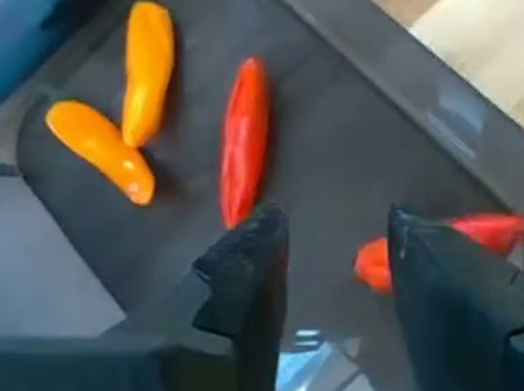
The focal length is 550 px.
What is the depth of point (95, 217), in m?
0.205
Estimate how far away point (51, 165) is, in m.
0.213
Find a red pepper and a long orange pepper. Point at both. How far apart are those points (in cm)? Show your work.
Red pepper: pixel (250, 97), depth ≈ 18.6 cm
Long orange pepper: pixel (80, 127), depth ≈ 19.4 cm
Gap across the image ≈ 6.2 cm
Depth gap = 19.4 - 18.6 = 0.8 cm
Distance = sqrt(gap across the image^2 + depth gap^2) = sqrt(6.2^2 + 0.8^2) = 6.3 cm
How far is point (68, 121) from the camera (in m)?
0.196
